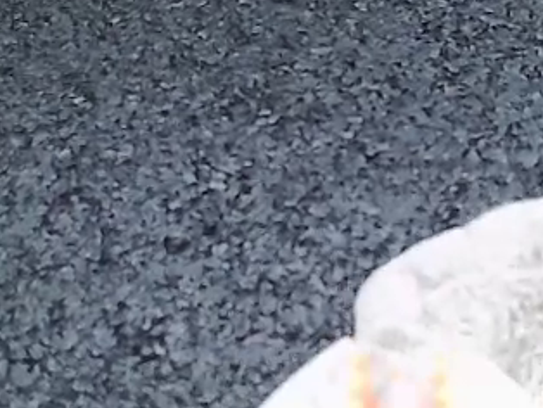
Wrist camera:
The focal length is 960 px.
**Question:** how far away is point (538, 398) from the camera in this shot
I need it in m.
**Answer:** Along the camera's viewing axis, point (538, 398) is 0.112 m out.

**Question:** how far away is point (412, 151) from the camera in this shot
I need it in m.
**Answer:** Along the camera's viewing axis, point (412, 151) is 0.139 m out.

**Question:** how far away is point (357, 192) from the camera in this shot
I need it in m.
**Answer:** Along the camera's viewing axis, point (357, 192) is 0.136 m out.

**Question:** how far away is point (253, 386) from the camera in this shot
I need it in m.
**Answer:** Along the camera's viewing axis, point (253, 386) is 0.123 m out.

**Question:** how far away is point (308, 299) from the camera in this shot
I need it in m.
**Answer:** Along the camera's viewing axis, point (308, 299) is 0.129 m out.

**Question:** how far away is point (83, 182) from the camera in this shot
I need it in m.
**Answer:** Along the camera's viewing axis, point (83, 182) is 0.142 m out.

